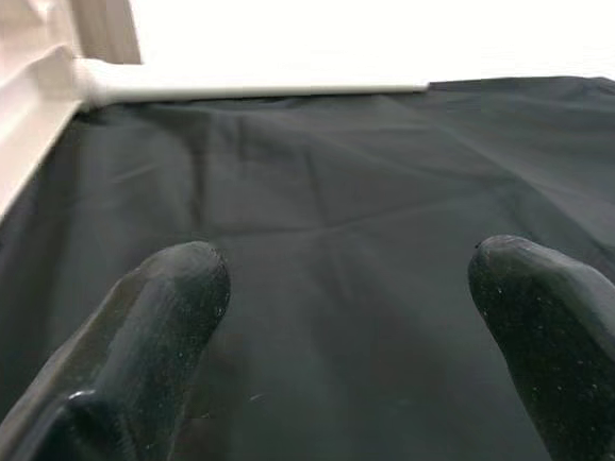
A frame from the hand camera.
Which would the camera see as farther away: the surface at <128, 254> or the surface at <543, 413>?
the surface at <128, 254>
From the surface at <195, 9>, how far is the surface at <239, 227>?
around 339 mm
Find which of the surface at <284, 127> and the surface at <250, 397> lies farther from the camera.
the surface at <284, 127>
Determine whether the surface at <239, 227> or the surface at <484, 192> is closer to the camera.
the surface at <239, 227>
